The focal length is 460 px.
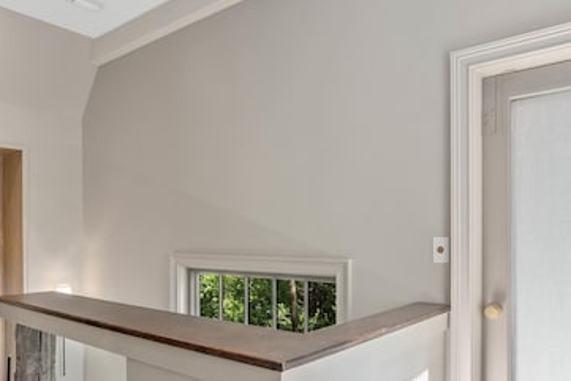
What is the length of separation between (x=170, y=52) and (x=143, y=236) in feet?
4.40

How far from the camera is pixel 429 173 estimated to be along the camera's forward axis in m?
2.07

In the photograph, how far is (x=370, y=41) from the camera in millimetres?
2331

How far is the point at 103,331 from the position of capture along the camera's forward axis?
1.46 meters

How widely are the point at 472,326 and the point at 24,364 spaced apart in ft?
6.45

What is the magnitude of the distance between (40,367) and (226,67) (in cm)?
200

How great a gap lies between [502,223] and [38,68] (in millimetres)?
3449

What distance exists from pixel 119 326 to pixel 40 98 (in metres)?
3.03

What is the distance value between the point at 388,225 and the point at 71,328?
1.42 meters

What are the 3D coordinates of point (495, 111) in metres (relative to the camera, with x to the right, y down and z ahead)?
(0.88, -0.32, 2.03)

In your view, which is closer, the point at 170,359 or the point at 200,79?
the point at 170,359

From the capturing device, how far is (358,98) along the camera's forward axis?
2.34m

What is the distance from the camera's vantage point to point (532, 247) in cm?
191

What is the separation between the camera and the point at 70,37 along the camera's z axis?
12.1 feet

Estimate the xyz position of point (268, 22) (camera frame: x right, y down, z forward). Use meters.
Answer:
(-0.11, -0.95, 2.79)

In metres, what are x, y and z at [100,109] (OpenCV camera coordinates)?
(-1.56, -0.66, 3.94)

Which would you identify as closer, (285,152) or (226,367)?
(226,367)

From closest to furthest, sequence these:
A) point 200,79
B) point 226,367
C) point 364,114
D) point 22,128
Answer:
1. point 226,367
2. point 364,114
3. point 200,79
4. point 22,128

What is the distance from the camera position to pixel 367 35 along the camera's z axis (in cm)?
234

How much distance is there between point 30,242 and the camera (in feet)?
12.2

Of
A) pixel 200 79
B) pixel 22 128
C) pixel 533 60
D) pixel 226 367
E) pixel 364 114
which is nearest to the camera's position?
pixel 226 367

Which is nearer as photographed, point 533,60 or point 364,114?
point 533,60

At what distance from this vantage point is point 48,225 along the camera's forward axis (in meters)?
3.87
